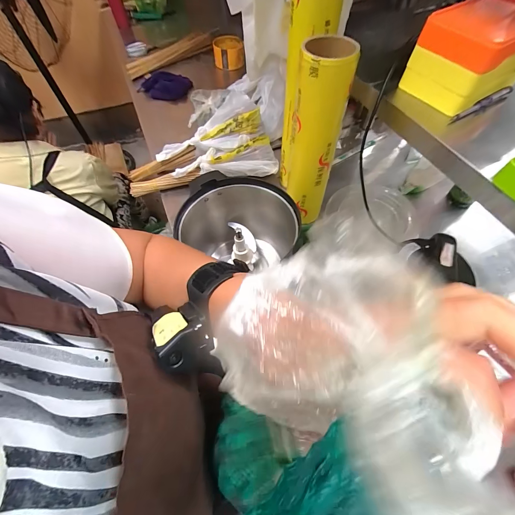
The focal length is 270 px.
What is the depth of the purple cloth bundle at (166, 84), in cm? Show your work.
Opposite edges: (142, 80), (189, 92)
Actual size ≈ 17.9 cm
Size in the image = √((189 - 142)² + (92 - 80)²) = 49 px
Distance = focal length × actual size / size in the image = 270 × 17.9 / 49 = 98.6 cm
